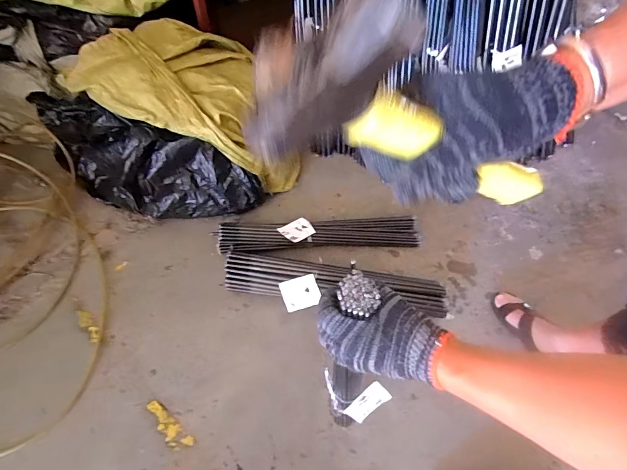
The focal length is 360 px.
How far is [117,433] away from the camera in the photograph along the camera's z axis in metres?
0.78

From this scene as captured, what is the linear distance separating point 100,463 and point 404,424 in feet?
2.08

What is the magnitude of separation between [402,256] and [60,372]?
91.0 centimetres

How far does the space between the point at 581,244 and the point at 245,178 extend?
103.8 cm

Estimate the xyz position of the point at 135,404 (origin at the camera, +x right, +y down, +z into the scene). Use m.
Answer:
(-0.397, 0.378, 0.809)

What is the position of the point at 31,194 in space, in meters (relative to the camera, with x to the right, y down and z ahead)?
(-0.877, -0.125, 1.127)

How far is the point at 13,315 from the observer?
90.7 centimetres

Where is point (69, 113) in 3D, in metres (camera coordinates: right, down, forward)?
(-0.724, -0.360, 1.076)

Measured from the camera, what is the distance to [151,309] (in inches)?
37.12

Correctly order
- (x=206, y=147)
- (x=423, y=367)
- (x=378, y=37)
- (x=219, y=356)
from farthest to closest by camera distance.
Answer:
(x=206, y=147) → (x=219, y=356) → (x=423, y=367) → (x=378, y=37)

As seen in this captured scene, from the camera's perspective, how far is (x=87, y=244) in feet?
3.38

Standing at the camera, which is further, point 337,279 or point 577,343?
point 337,279

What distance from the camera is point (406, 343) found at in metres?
0.33

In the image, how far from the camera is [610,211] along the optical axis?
46.39 inches

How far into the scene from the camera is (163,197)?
1.03 meters

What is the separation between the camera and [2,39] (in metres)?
1.03

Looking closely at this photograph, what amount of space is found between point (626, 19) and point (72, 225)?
1.23 m

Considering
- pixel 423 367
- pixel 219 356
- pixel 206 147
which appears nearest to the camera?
pixel 423 367

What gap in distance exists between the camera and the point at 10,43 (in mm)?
1040

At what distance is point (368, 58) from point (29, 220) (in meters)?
1.26

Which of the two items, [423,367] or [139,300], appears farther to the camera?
[139,300]

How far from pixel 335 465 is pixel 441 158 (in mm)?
757

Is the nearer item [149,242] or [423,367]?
[423,367]
